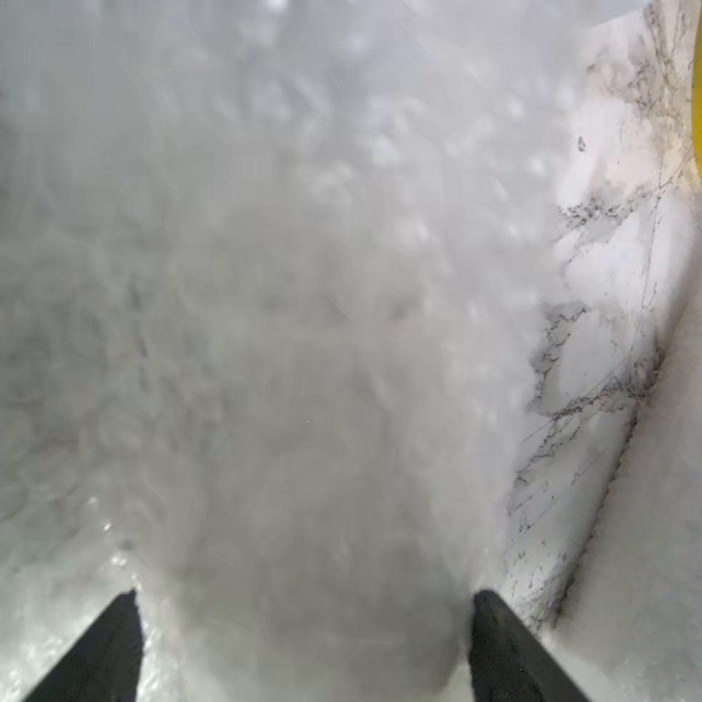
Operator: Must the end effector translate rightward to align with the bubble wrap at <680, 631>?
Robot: yep
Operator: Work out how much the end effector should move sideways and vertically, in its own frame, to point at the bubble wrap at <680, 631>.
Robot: Go 19.0 cm to the right and 13.6 cm down.
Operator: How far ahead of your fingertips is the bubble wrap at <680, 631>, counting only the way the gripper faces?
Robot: 8.8 cm along the approach axis.
